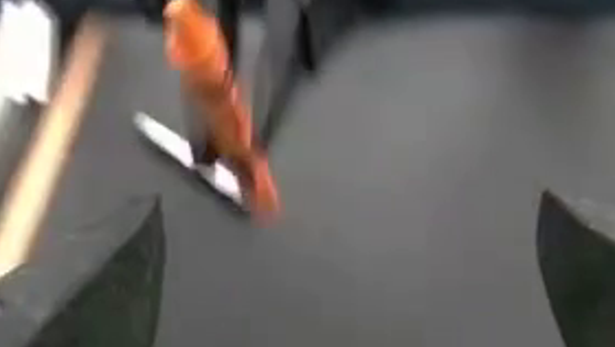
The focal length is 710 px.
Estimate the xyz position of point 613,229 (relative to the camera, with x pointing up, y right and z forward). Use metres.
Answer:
(-0.006, 0.036, 0.087)

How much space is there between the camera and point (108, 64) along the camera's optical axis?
1.415 ft

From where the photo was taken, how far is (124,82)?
414 millimetres

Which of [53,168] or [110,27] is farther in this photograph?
[110,27]

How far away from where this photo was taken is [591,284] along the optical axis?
0.088m

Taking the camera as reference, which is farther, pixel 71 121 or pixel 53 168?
pixel 71 121

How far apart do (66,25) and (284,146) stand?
0.202 metres

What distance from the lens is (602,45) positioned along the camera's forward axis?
464 mm

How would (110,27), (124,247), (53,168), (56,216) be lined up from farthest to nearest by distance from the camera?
(110,27)
(53,168)
(56,216)
(124,247)

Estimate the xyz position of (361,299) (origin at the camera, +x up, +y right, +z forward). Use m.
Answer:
(-0.047, 0.020, 0.280)

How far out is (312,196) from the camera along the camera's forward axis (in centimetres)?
33.2

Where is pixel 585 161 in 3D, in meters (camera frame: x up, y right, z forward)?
(0.006, 0.136, 0.357)

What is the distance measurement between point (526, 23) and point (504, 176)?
7.29 inches

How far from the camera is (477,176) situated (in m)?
0.345

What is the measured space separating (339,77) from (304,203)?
12.1 cm

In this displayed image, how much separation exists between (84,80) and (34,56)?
3.1 centimetres

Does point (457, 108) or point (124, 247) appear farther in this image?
point (457, 108)

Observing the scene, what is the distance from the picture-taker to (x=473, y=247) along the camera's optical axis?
1.002 feet

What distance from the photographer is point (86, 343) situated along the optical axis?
7.7cm

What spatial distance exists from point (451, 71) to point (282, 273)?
0.197 m

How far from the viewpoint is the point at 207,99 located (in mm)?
138

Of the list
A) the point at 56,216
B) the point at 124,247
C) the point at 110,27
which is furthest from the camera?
the point at 110,27

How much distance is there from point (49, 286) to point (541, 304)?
0.776ft
